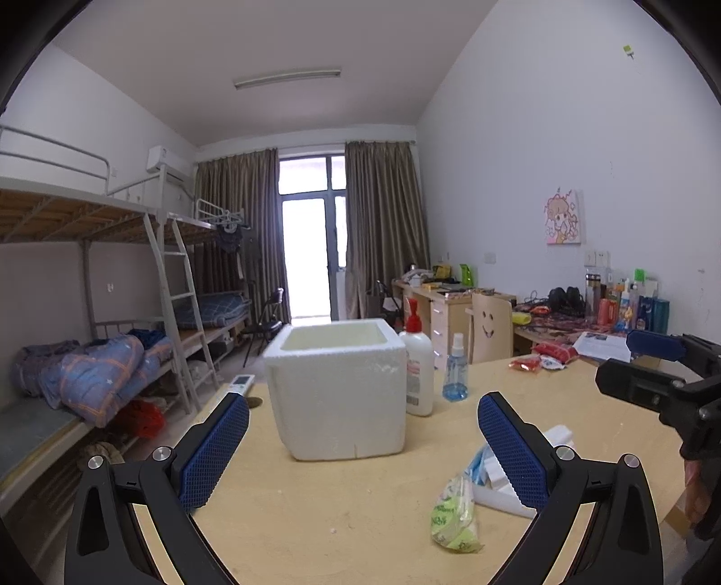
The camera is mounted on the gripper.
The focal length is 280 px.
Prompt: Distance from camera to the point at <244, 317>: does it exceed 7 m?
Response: no

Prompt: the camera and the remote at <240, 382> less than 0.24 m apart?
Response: no

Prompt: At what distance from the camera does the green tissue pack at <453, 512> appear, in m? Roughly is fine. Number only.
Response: 0.2

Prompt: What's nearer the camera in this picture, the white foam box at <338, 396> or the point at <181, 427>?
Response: white foam box at <338, 396>

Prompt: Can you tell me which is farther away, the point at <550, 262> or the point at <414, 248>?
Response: point at <414, 248>

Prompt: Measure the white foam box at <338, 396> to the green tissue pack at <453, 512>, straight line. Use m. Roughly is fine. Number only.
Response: 0.2

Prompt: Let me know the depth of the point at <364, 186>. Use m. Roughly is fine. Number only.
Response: 3.5

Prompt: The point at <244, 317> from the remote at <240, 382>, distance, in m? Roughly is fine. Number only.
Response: 3.0

